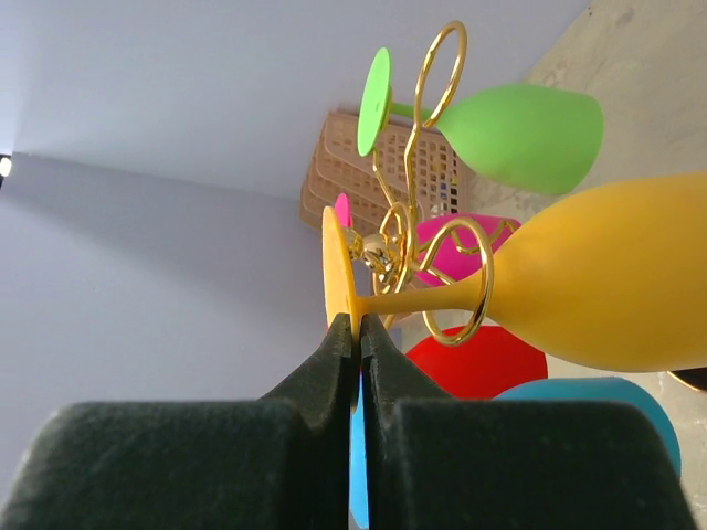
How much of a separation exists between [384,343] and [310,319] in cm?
95.2

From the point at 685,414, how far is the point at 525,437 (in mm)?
447

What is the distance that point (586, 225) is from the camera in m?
0.150

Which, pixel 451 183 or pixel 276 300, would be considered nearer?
pixel 451 183

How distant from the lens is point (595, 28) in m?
0.532

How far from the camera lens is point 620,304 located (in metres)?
0.140

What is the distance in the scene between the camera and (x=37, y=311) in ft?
2.934

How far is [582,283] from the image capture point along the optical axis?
0.145 meters

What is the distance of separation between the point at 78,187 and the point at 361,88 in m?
0.695

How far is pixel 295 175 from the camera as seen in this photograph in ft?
3.312

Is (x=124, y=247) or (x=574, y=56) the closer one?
(x=574, y=56)

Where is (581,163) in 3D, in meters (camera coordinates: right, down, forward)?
(0.168, -0.081, 0.327)

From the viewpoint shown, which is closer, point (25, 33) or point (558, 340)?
point (558, 340)

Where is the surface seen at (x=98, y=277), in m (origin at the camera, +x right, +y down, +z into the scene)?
(-0.574, 0.015, 0.941)

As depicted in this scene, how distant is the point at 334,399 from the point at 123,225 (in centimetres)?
106.0

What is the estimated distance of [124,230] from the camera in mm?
980

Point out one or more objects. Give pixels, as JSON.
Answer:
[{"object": "wine glass rack", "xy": [441, 65]}, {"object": "yellow wine glass", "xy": [620, 299]}, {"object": "green wine glass", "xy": [519, 133]}]

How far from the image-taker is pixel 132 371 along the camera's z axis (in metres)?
0.912
